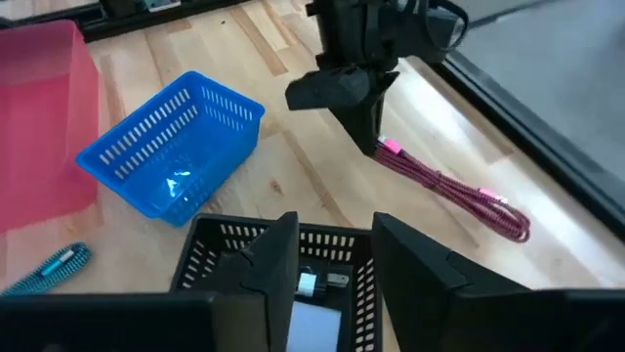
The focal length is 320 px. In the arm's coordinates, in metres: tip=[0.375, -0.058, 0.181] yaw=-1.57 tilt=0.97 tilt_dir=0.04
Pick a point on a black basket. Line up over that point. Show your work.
Black basket: at (222, 234)
Spot straight below the gripper: (335, 321)
Error right in the image ≈ -0.095 m
Error up in the image ≈ 0.067 m
Image right, in the arm's axes = (cos(yaw), sin(yaw)) = (cos(-1.57), sin(-1.57)) = (0.001, -1.000)
Image up, in the arm's axes = (-sin(yaw), cos(yaw)) = (1.000, 0.001)
Move = error right × image right + error up × image up = -0.095 × (0.001, -1.000) + 0.067 × (1.000, 0.001) = (0.067, 0.095) m
Target = tip + move = (0.375, -0.058) + (0.067, 0.095) = (0.442, 0.037) m
Length of the move = √(0.067² + 0.095²) = 0.116 m
Lined up to begin with (within 0.02 m)? 0.116 ≥ 0.02, so no
